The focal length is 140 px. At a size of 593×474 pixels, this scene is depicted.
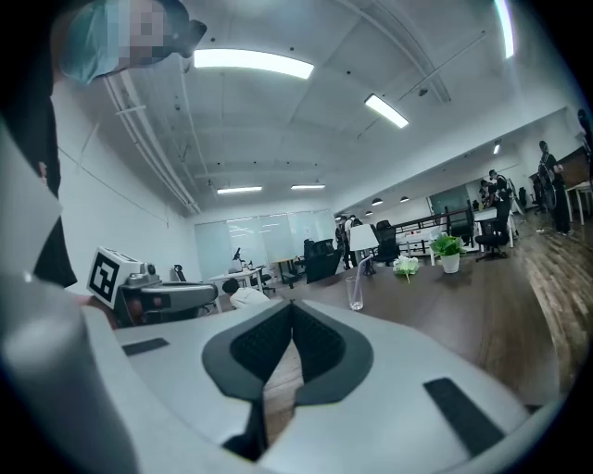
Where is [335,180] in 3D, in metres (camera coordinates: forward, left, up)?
(5.376, -1.606, 2.140)

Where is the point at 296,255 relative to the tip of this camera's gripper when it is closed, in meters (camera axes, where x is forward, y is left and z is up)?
(4.869, -0.032, -0.749)

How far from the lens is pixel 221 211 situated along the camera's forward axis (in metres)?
4.391

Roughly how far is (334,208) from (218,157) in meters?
4.663

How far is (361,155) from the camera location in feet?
13.103

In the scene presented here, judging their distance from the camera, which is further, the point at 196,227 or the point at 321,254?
the point at 196,227

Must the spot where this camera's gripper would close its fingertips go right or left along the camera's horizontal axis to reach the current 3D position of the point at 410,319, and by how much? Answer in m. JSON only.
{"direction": "right", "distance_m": 0.374}

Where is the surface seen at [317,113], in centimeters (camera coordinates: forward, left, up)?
(254.0, -46.9, 268.1)

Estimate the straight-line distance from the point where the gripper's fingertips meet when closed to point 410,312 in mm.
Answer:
533

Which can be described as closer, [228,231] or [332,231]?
[228,231]

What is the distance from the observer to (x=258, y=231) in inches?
186.03

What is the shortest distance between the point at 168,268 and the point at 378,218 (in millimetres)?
7305

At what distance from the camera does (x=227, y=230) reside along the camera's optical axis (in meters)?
4.367

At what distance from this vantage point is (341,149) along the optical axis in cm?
390.8

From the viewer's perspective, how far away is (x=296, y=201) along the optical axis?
5.378m

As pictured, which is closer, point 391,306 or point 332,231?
point 391,306

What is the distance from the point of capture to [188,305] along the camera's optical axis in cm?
14.8

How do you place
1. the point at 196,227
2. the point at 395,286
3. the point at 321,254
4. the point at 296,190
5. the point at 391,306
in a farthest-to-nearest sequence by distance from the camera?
1. the point at 296,190
2. the point at 196,227
3. the point at 321,254
4. the point at 395,286
5. the point at 391,306

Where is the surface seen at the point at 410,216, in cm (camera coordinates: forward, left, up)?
(440.5, -431.9, 66.0)

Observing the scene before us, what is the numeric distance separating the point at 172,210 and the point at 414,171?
252.76 inches

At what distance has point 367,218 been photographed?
6.026 m

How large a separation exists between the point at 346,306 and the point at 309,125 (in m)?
3.861

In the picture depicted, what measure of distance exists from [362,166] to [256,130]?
11.225 ft

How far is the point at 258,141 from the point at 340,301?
3795mm

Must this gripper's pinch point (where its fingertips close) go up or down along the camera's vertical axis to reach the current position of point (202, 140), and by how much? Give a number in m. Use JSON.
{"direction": "up", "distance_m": 2.160}

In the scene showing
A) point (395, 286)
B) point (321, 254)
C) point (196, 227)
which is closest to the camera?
point (395, 286)

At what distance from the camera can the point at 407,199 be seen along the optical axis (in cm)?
438.5
